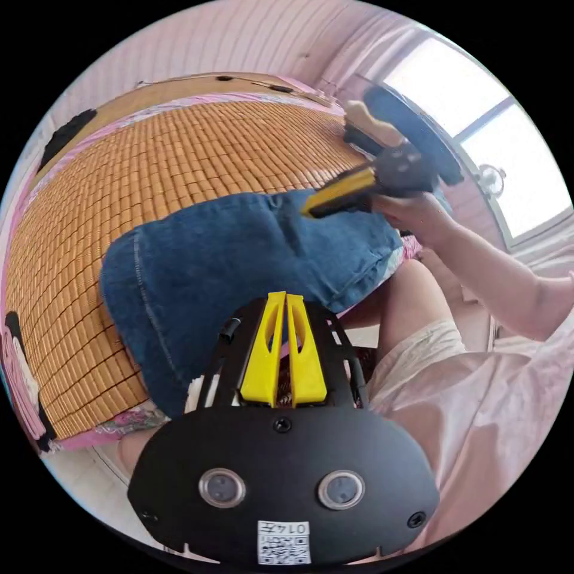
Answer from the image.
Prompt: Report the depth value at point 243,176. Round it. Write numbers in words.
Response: twenty-eight centimetres

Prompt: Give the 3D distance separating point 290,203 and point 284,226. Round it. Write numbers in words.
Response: five centimetres

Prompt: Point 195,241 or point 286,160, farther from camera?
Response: point 286,160

